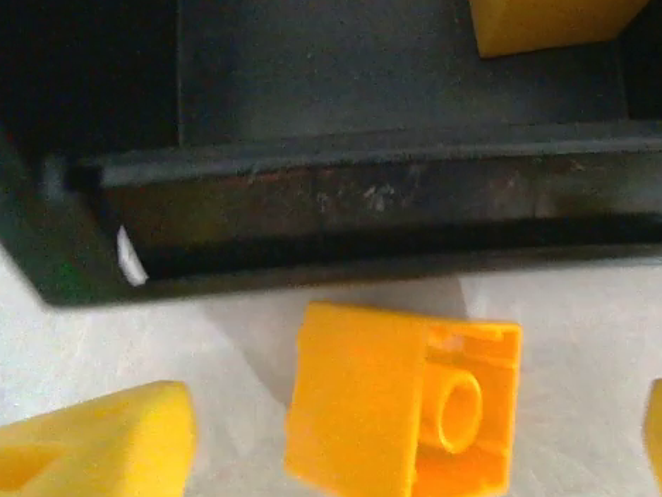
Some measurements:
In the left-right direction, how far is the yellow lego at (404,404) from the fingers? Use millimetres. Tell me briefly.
2 mm to the left, more or less.
